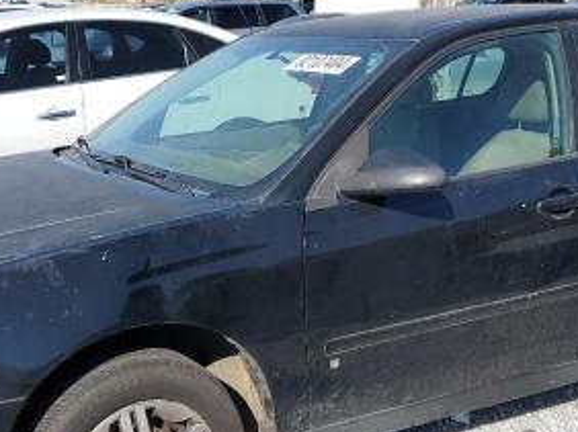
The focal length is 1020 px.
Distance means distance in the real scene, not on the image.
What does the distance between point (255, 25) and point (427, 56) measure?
1482cm

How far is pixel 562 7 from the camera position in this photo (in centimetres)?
399

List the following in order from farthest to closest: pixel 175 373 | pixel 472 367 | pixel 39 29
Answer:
pixel 39 29 > pixel 472 367 > pixel 175 373

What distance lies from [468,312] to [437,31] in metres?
1.01

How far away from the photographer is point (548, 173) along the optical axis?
3.59 metres

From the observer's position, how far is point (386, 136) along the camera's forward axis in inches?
132

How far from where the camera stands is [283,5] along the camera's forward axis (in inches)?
728

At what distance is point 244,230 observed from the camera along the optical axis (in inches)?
120

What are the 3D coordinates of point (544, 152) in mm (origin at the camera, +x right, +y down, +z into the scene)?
(916, -227, 3646)

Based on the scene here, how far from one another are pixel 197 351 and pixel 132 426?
1.17 ft

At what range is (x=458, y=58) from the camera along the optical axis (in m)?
3.63

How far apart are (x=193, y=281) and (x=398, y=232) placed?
71 cm

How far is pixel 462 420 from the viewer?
160 inches

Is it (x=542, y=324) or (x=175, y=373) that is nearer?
(x=175, y=373)

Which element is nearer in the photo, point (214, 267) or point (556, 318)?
point (214, 267)

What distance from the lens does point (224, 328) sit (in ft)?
9.84

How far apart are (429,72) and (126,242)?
1.25 metres

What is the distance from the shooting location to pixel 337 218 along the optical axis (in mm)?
3167

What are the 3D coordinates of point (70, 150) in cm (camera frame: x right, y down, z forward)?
(-89, -27, 414)

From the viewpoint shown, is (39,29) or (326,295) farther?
(39,29)

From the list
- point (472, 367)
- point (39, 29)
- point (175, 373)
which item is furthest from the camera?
point (39, 29)

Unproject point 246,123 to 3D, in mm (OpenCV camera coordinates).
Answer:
(-155, -339, 3752)

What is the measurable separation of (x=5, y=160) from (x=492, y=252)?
1984 millimetres
